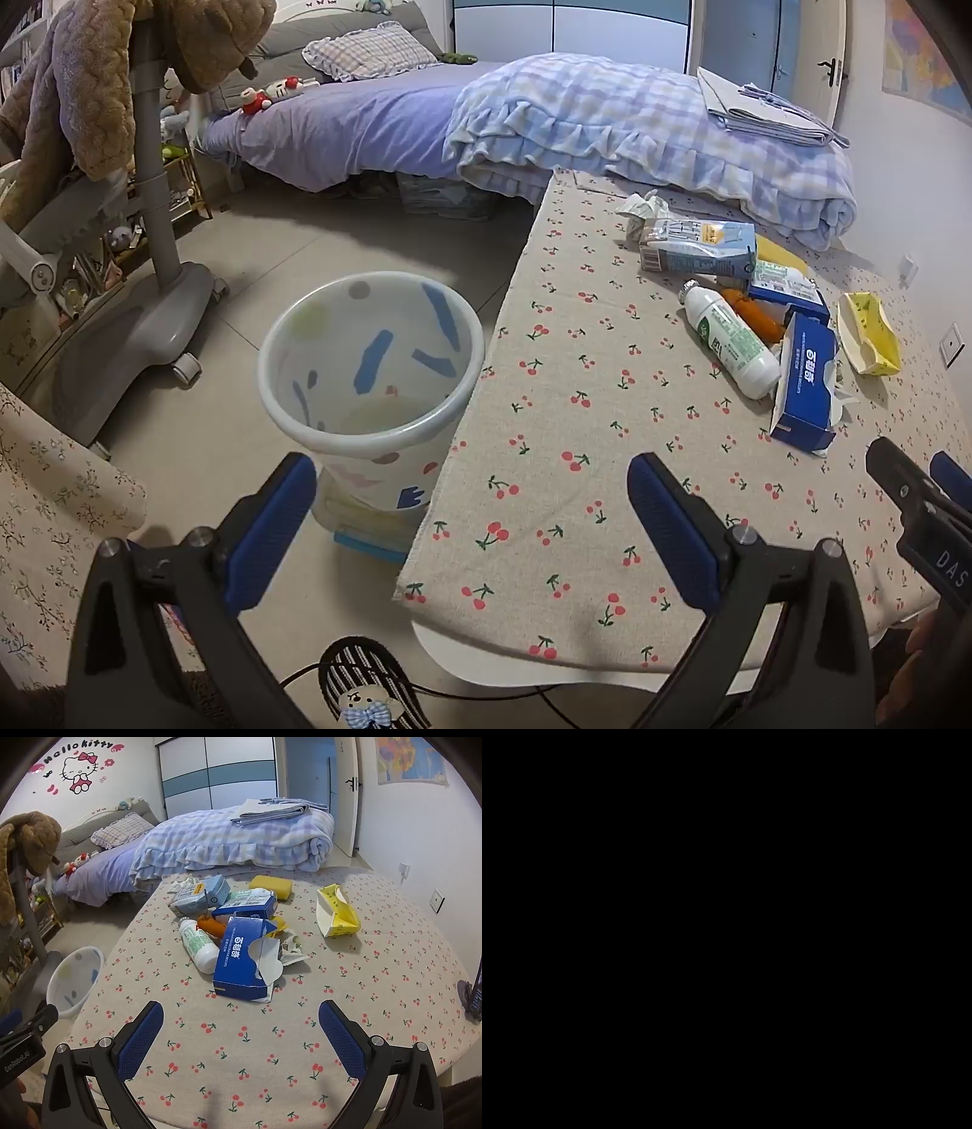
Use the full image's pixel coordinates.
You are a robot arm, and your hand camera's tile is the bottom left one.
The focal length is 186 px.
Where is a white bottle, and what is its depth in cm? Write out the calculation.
Location: (200, 946)
Endpoints: (187, 953), (209, 937)
Apparent size = √((209 - 187)² + (953 - 937)²) = 27 px
Actual size ≈ 3.9 cm
Distance from the camera = focal length · actual size / apparent size = 186 · 3.9 / 27 = 26.9 cm
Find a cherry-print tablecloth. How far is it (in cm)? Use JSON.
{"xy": [272, 1053], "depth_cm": 17.1}
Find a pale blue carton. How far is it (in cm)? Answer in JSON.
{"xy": [199, 896], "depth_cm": 30.6}
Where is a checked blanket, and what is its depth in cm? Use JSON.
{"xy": [234, 839], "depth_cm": 43.3}
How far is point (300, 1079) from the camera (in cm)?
14.6
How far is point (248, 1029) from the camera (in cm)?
19.4
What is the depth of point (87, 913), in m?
1.139
